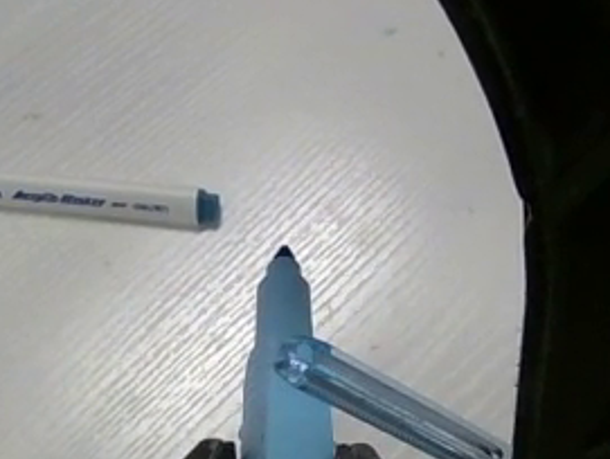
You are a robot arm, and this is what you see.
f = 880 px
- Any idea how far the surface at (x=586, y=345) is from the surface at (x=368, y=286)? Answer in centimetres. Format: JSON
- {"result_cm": 19.4}
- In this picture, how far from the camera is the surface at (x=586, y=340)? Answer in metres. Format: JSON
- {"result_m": 0.115}
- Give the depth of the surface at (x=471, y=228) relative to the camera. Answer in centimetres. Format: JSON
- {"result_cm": 31.9}
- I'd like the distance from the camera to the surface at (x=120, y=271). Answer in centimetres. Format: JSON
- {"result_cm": 31.1}
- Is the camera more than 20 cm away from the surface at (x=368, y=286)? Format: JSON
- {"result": true}
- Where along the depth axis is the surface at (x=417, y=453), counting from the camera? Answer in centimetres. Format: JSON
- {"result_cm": 28.1}
